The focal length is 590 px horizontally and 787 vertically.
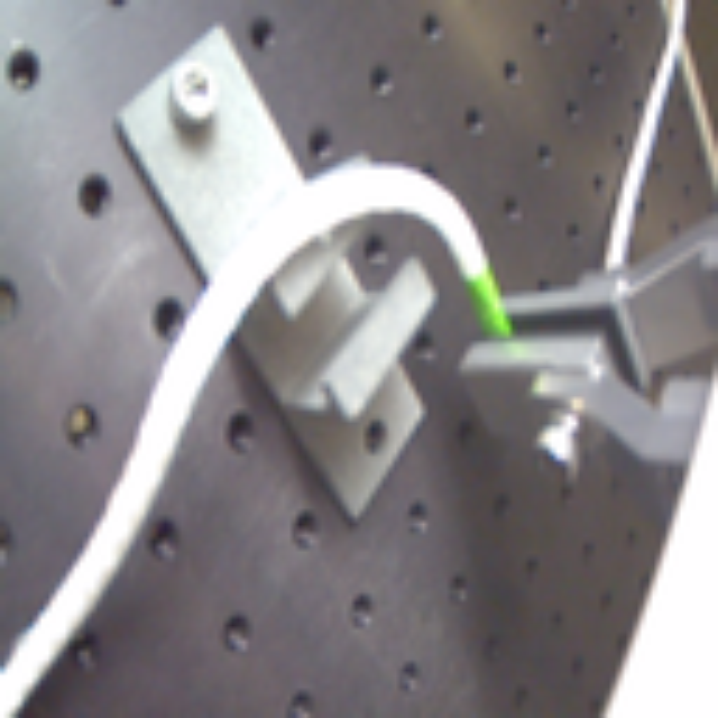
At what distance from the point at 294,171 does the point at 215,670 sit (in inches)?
3.43

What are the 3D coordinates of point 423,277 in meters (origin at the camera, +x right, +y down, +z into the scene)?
(0.012, -0.013, 0.122)

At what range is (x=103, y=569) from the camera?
0.09 metres

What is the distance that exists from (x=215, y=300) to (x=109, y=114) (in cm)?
4.5

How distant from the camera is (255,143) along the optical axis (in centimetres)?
12.5

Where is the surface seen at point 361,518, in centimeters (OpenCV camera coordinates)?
(-0.1, 2.9, 14.7)

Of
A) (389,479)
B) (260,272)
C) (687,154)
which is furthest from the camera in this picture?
(687,154)

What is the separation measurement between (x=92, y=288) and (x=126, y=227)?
12 millimetres

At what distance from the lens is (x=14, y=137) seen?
9.8 centimetres

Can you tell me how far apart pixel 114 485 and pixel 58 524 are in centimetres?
1.3

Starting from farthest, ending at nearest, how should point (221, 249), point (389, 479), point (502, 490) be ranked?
point (502, 490) > point (389, 479) > point (221, 249)

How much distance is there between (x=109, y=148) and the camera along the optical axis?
11.0 cm

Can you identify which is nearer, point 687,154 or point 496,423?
point 496,423

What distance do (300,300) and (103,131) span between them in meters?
0.05

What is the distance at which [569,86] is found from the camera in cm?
20.2

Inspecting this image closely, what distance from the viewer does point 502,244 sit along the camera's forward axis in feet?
0.58

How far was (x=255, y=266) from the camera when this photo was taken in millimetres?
95

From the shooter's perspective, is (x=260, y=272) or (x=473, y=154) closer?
(x=260, y=272)

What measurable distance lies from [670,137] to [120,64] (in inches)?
9.94

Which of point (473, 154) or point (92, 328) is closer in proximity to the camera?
point (92, 328)

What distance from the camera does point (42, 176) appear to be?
0.10m

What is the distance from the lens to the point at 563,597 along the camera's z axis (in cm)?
20.0

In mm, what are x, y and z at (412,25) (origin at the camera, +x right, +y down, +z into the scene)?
(14, -72, 156)
